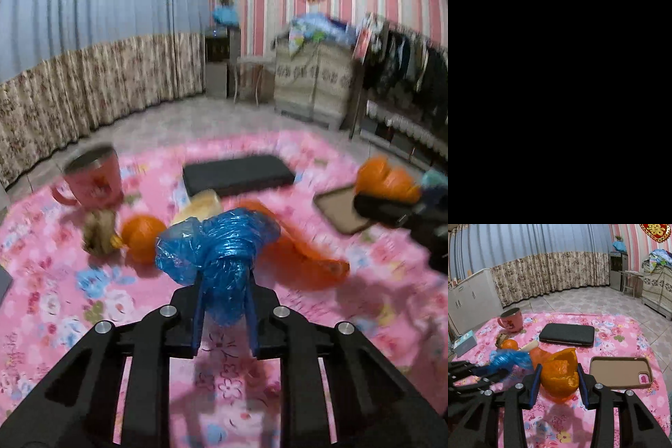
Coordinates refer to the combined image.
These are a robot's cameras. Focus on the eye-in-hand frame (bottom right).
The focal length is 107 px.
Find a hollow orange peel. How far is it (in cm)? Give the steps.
Position in the image: (559, 375)
Endpoints: (540, 376), (578, 373)
Size in the image = sqrt((578 - 540)**2 + (376 - 373)**2) = 38 px
Real size ~ 3.5 cm
Depth = focal length * real size / size in the image = 107 * 3.5 / 38 = 9.9 cm
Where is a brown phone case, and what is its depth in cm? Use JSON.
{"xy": [618, 371], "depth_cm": 19.0}
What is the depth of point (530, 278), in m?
1.935
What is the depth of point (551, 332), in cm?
30.7
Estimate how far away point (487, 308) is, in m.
1.421
